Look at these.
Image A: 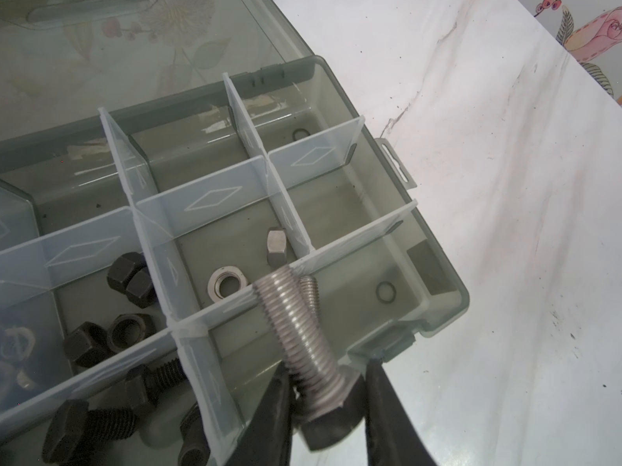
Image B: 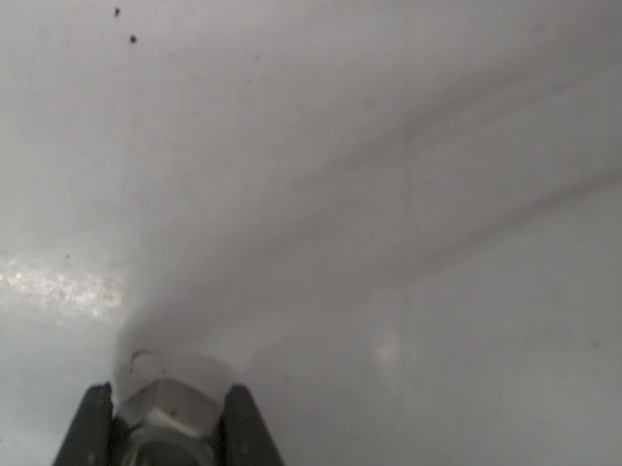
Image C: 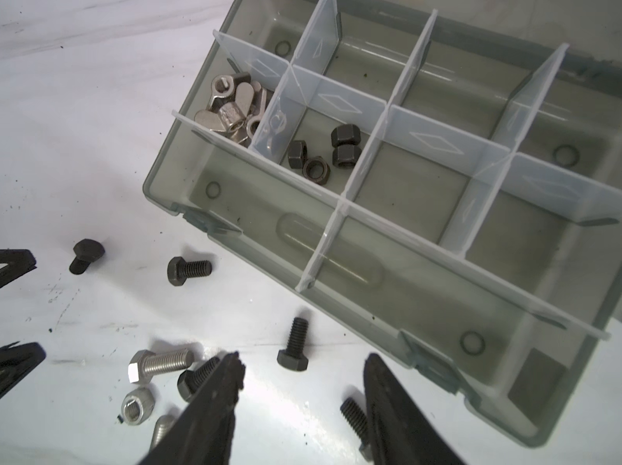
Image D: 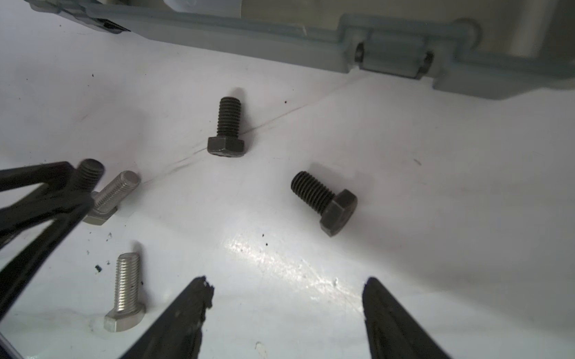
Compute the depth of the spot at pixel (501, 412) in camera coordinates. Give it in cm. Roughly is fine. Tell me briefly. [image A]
Roughly 18 cm from the viewpoint.

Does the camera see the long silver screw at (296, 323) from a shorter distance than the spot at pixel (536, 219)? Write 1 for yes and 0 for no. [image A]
1

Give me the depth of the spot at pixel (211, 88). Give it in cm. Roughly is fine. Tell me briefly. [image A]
The spot at pixel (211, 88) sits about 18 cm away.

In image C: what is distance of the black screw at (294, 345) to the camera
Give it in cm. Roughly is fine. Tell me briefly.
It's roughly 21 cm from the lens.

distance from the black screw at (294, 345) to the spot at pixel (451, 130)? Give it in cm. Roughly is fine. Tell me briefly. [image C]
Close to 18 cm.

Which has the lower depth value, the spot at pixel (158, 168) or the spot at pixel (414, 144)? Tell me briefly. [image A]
The spot at pixel (158, 168) sits closer.

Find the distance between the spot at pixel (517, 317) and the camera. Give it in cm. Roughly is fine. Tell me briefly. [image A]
Maybe 20 cm.

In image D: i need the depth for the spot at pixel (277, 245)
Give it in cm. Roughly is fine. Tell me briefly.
Around 15 cm.

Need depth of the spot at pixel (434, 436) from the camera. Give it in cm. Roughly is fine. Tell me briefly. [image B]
The depth is 11 cm.

